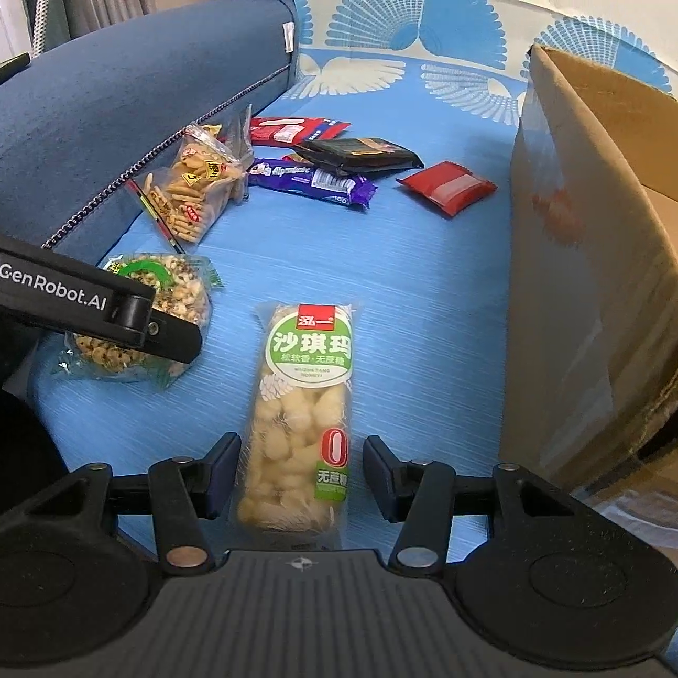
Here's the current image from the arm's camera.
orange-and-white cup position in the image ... Not in the image.
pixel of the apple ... Apple not visible.
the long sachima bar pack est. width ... 3.6 cm.
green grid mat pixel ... Green grid mat not visible.
